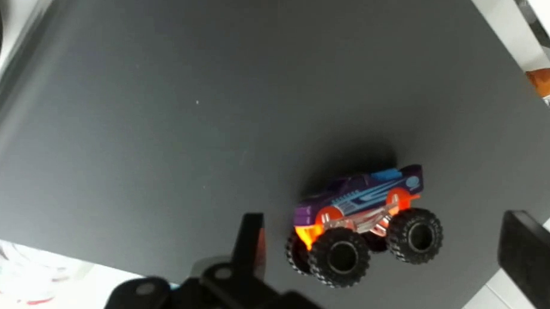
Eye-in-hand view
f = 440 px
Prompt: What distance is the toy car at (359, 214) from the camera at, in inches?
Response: roughly 8.0 in

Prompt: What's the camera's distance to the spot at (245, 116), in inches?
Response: roughly 7.6 in

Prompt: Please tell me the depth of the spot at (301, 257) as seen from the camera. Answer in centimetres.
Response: roughly 21.6 cm

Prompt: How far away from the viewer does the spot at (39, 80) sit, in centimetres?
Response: roughly 16.1 cm

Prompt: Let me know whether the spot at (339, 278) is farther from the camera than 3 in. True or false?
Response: true

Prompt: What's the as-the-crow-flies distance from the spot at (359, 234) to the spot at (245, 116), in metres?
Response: roughly 0.077 m

